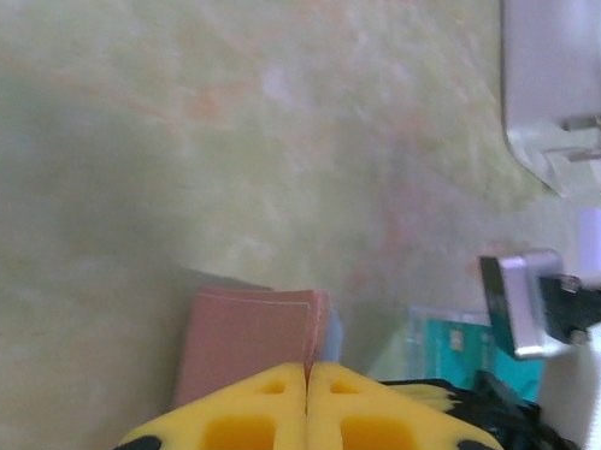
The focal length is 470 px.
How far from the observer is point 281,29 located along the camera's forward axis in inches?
8.44

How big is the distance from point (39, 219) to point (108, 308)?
35mm

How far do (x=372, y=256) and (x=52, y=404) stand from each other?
174 mm

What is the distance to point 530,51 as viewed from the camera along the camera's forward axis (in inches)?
17.07

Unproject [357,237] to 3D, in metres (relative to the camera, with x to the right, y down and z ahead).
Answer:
(0.030, 0.007, 0.254)

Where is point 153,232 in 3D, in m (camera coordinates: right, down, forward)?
(-0.050, 0.003, 0.162)

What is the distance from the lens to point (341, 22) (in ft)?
0.825

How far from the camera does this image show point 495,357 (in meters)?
0.265

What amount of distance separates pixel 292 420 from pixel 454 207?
1.017 ft

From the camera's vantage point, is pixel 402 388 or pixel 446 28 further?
pixel 446 28

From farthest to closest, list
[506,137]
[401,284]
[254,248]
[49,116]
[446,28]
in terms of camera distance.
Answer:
[506,137], [446,28], [401,284], [254,248], [49,116]

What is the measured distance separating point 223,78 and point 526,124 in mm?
343

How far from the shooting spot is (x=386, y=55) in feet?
0.937

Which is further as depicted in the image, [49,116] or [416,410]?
[49,116]

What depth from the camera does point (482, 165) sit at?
0.400m

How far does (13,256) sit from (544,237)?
21.61 inches

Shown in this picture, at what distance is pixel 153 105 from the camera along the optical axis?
0.163m

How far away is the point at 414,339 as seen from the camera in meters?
0.295

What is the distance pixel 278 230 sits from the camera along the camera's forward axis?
208mm

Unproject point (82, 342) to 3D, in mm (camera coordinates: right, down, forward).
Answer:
(-65, 35, 142)

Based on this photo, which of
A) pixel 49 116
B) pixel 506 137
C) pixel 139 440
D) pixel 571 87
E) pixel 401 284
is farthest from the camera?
pixel 506 137
